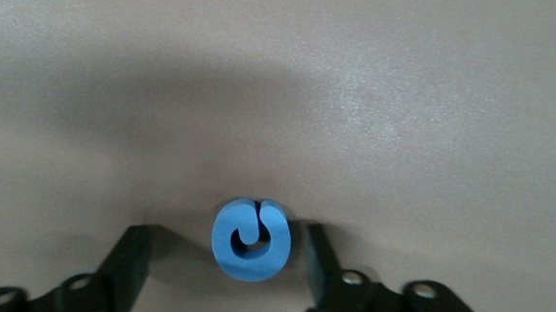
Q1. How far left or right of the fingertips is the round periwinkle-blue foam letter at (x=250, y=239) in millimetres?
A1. right 10mm

